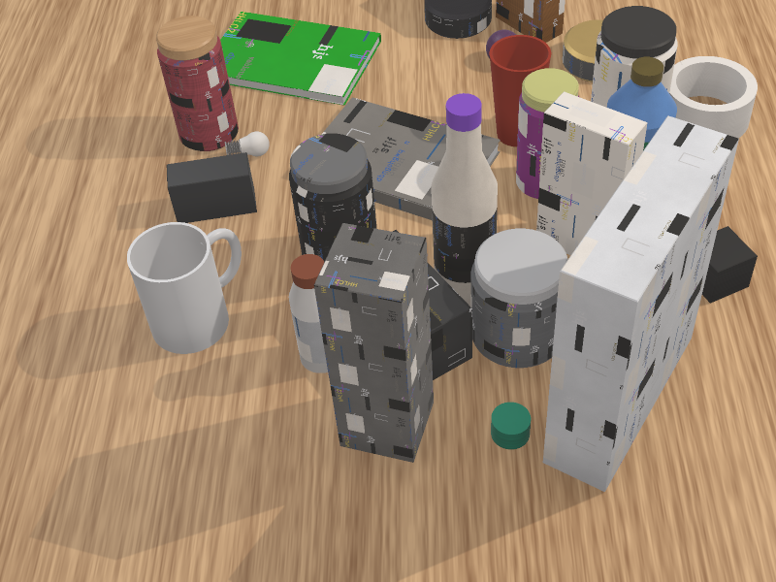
<question>Between the block at (728, 266) and the jar at (516, 297), what's the distance (millimetres)?</question>
<answer>about 228 mm</answer>
<question>Looking at this photo, what's the depth of the surface at (356, 100) (millimetres)?</question>
<answer>about 1264 mm</answer>
<question>Judge whether the jar at (516, 297) lies more than 1400 mm away from the camera.</question>
<answer>no</answer>
<question>In this picture, how far from the camera is the surface at (729, 263) (millimetres)?</question>
<answer>about 1026 mm</answer>
<question>distance camera the surface at (595, 573)
In millimetres, please.</question>
<answer>about 874 mm</answer>
<question>I want to know how far the surface at (356, 100) is from the surface at (714, 21). In millimetres, please.</question>
<answer>about 467 mm</answer>
